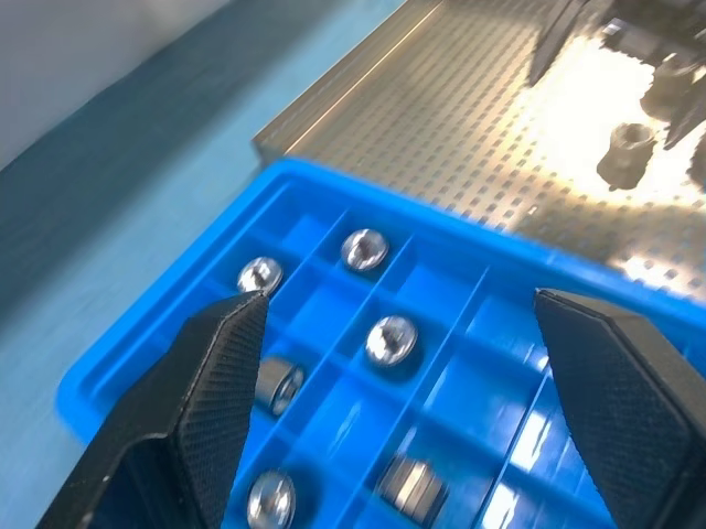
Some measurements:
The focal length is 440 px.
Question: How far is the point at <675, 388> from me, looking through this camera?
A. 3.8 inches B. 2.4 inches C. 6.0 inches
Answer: B. 2.4 inches

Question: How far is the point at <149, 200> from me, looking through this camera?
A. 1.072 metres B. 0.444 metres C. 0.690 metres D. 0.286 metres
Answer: B. 0.444 metres

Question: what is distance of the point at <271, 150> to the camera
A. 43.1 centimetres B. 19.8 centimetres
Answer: A. 43.1 centimetres

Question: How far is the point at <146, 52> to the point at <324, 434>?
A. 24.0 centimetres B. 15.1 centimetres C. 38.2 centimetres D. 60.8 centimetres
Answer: D. 60.8 centimetres

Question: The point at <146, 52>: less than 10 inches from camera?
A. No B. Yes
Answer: A. No

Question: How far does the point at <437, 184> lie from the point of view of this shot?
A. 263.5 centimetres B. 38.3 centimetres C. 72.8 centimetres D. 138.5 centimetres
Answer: B. 38.3 centimetres

